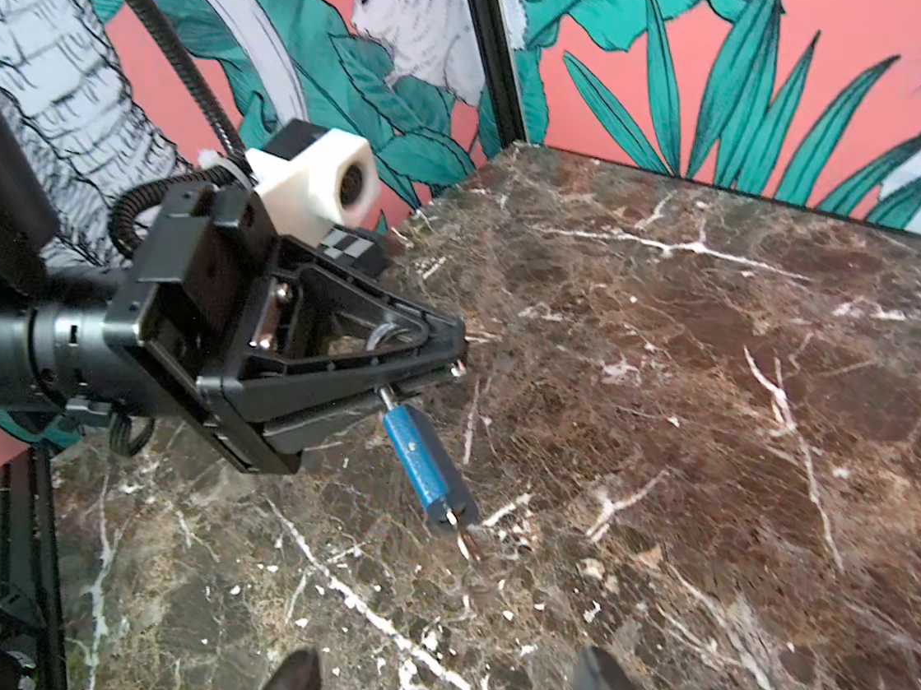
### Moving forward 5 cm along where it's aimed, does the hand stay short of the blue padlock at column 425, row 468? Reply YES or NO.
YES

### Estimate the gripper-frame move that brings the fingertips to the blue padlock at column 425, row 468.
left: 0.3 cm, then down: 2.0 cm, then forward: 8.2 cm

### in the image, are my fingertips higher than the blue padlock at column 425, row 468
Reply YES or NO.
NO

